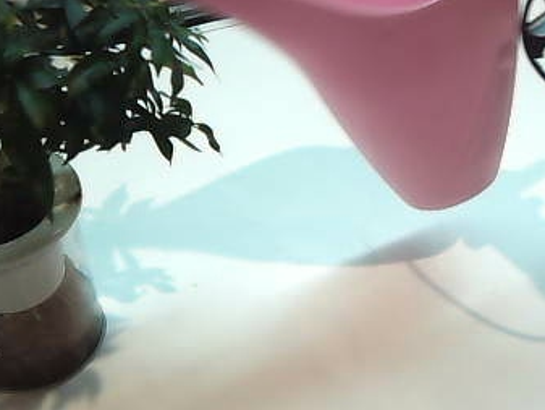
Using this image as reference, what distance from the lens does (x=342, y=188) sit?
66.9 cm

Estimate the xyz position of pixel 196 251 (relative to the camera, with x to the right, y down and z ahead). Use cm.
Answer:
(-6.3, 3.9, 61.0)

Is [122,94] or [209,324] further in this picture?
[209,324]

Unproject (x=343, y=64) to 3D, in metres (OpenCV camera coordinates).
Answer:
(0.043, -0.084, 0.445)

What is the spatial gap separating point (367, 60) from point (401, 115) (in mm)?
55

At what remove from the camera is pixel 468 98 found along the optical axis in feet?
1.584

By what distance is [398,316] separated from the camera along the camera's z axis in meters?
0.567

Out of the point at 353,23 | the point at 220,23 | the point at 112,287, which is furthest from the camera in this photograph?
the point at 220,23

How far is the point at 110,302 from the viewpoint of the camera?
57.0 cm

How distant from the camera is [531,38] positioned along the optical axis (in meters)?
0.453

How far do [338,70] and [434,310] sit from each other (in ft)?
0.732

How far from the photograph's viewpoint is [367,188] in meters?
0.669

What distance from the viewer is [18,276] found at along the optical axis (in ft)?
1.474

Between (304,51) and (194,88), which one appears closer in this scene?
(304,51)

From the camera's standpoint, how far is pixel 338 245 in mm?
619

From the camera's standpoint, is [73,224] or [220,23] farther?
[220,23]

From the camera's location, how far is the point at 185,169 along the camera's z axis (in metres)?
0.681

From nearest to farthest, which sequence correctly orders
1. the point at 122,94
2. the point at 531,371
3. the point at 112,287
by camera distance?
the point at 122,94, the point at 531,371, the point at 112,287

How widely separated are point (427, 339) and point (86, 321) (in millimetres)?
254

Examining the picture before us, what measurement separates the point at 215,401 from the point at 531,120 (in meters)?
0.444

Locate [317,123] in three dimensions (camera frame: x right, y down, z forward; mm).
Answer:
(45, -80, 733)

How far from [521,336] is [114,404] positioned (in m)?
0.309

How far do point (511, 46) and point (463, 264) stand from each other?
0.201 meters
